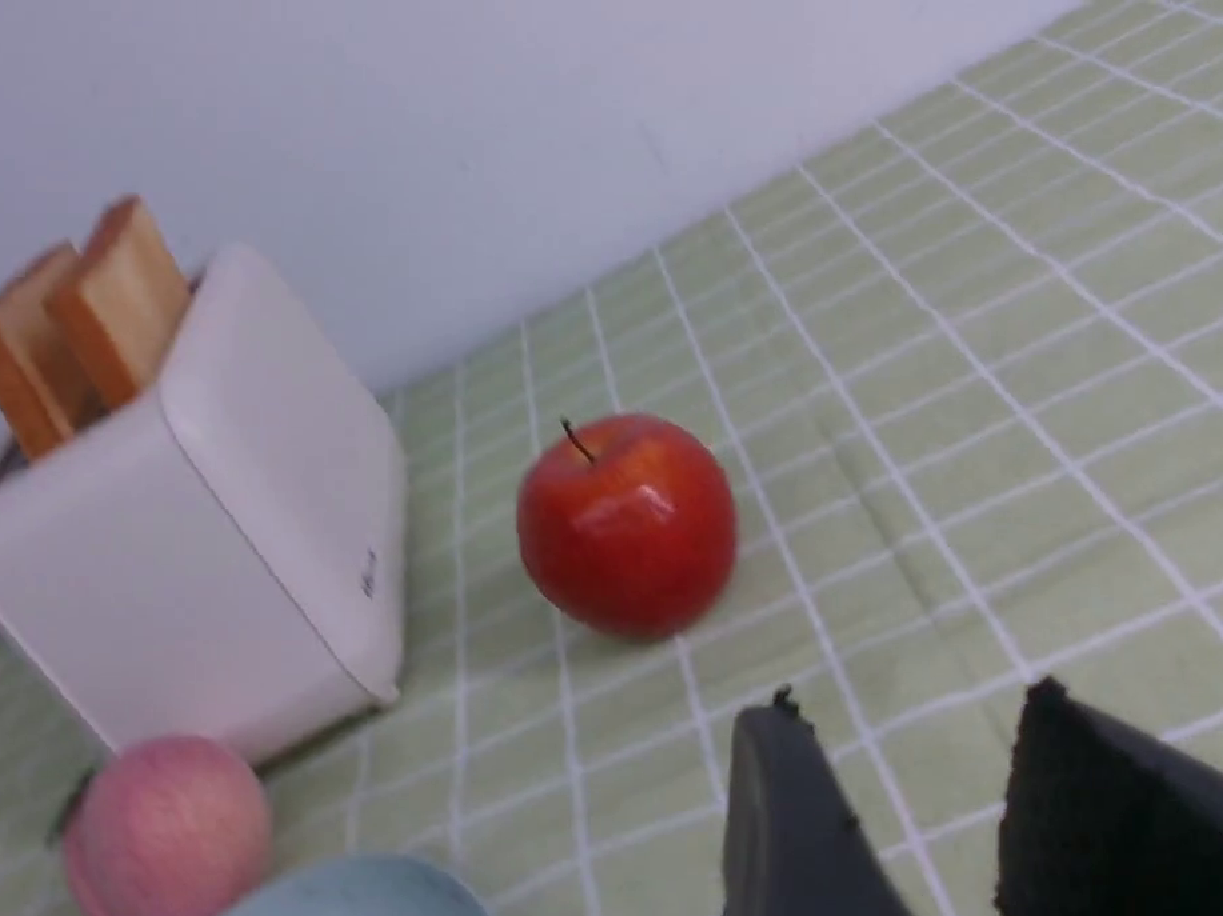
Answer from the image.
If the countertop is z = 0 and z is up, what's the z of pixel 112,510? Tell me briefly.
Its height is 144 mm.
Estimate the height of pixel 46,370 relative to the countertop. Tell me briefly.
It's 191 mm up.
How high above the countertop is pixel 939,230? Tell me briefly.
Its height is 0 mm.
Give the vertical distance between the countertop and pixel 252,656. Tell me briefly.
It's 64 mm up.
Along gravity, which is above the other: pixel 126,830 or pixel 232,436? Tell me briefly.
Pixel 232,436 is higher.
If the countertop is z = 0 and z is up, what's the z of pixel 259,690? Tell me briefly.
It's 50 mm up.
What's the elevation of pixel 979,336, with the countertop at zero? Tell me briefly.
Its height is 0 mm.
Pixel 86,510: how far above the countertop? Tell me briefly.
It's 149 mm up.
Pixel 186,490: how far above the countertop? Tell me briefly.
Its height is 135 mm.
